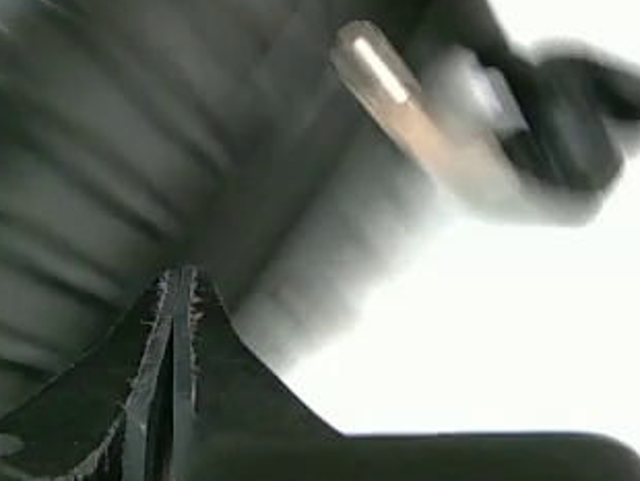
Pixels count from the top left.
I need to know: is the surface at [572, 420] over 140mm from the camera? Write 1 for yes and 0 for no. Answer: 1
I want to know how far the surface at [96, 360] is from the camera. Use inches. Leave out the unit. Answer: 3.9
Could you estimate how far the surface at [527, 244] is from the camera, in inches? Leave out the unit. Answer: 11.2
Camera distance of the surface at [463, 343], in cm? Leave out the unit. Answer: 28.1
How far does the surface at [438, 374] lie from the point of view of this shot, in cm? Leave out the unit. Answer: 28.0
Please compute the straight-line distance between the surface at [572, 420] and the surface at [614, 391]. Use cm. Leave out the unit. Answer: 1.6
